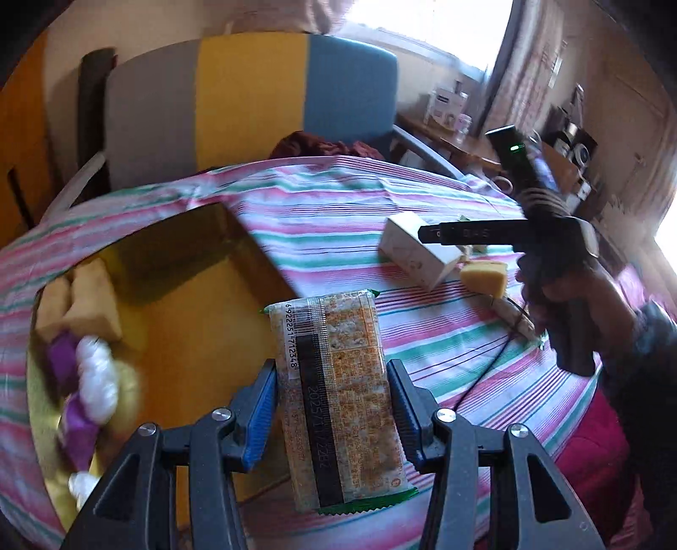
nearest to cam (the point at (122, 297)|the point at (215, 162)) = the point at (122, 297)
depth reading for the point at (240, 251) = 28.2 cm
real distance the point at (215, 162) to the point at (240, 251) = 70.2 cm
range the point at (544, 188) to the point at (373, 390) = 18.7 cm
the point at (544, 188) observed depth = 13.4 cm
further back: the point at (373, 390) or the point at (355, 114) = the point at (355, 114)
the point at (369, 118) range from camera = 81.7 cm
